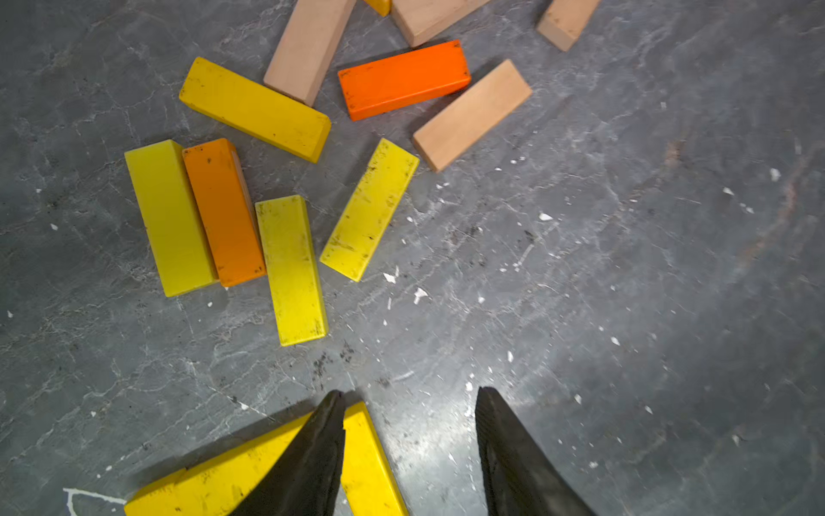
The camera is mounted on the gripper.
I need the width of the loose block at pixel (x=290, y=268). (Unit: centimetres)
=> It's about 3.2 centimetres across.
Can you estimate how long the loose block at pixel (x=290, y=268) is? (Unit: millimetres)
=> Probably 89 millimetres.
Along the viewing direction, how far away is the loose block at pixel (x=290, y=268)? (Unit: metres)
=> The camera is 0.188 metres from the loose block at pixel (x=290, y=268).
